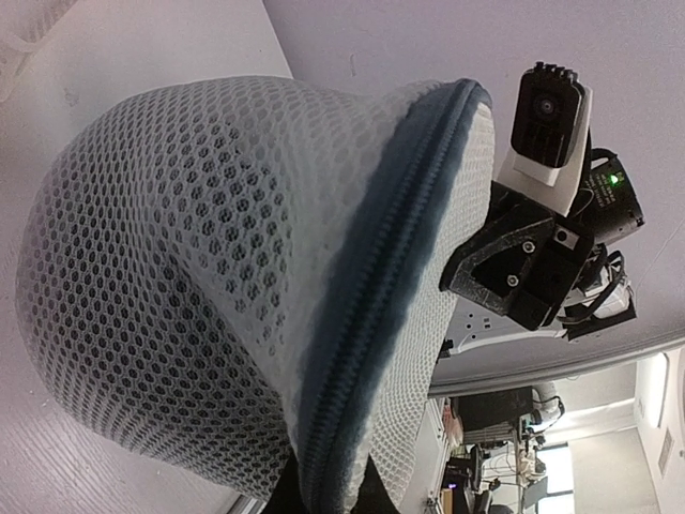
Determine whether point (217, 58) or point (71, 88) is closer to the camera.
point (71, 88)
Determine whether point (620, 152) or point (590, 398) is closer to the camera.
point (620, 152)
Determine whether point (573, 411) or point (91, 57) is closer to the camera.
point (91, 57)
Any idea how far point (71, 88) is from point (217, 58), in cm? Just the number.
26
